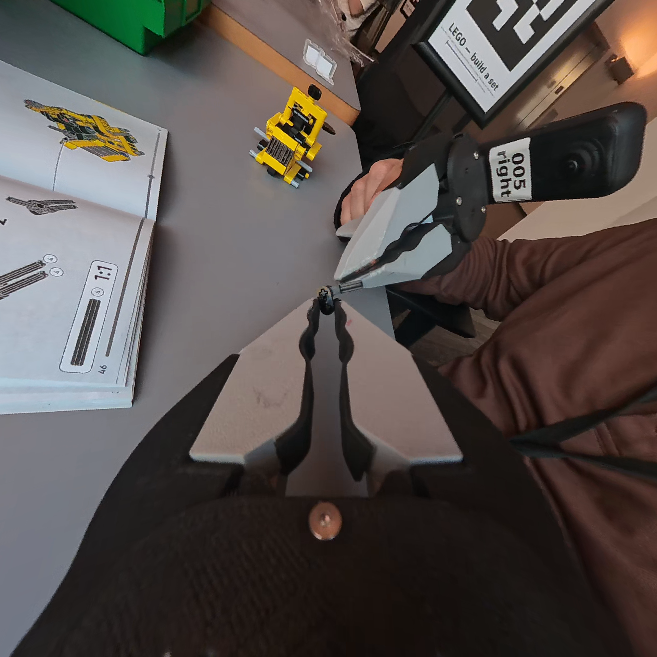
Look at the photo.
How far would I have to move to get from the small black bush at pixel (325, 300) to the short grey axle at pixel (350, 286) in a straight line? Roughly 0.020 m
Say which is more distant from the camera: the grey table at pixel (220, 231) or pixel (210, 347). The grey table at pixel (220, 231)
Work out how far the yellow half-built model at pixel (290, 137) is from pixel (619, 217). Roughly 2.920 m
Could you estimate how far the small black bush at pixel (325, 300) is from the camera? Roughly 0.141 m
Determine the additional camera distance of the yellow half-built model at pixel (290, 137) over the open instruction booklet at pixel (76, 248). Roughly 0.143 m
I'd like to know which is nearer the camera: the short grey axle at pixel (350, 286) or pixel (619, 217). The short grey axle at pixel (350, 286)
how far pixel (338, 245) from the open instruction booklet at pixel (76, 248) Roughly 0.208 m
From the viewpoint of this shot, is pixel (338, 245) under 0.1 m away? No
